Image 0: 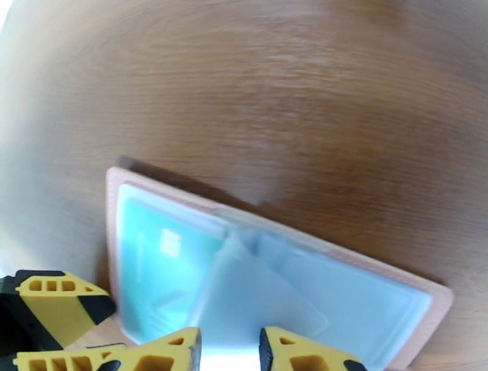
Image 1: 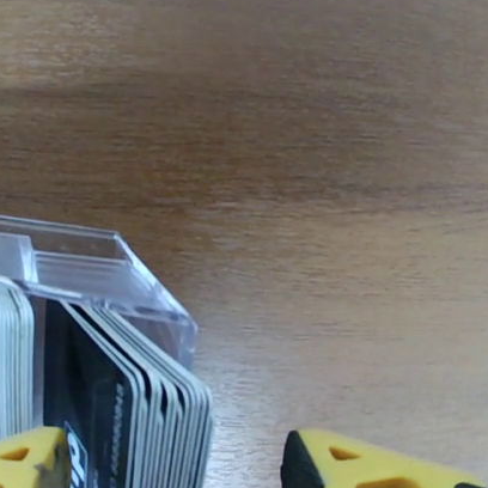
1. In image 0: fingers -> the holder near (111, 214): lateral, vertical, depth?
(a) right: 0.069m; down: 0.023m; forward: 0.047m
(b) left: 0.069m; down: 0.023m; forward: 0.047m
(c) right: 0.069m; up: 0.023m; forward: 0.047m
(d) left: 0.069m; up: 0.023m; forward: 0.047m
d
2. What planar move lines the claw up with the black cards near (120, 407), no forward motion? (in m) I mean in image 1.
Left: 0.015m; up: 0.014m.
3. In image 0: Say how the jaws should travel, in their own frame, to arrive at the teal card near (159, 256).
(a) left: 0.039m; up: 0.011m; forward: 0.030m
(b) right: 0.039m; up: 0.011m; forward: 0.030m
a
